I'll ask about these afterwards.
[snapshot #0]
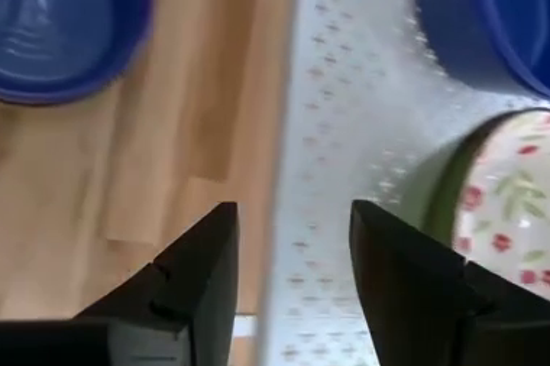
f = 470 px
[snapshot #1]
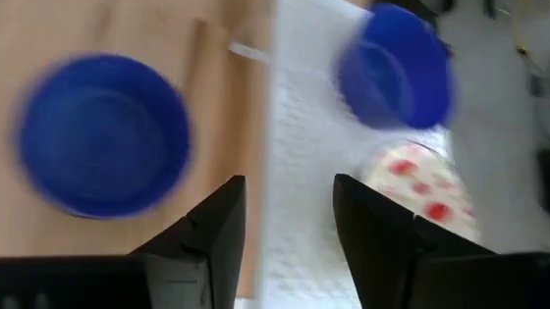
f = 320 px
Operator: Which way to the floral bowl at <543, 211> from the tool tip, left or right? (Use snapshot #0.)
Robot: Right.
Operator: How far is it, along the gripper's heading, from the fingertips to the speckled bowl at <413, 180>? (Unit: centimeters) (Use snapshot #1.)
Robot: About 12.7 centimetres along the axis.
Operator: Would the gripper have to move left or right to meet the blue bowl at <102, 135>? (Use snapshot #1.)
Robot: It's left for the blue bowl at <102, 135>.
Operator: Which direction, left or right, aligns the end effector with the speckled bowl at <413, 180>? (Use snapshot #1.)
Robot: Going by the photo, right.
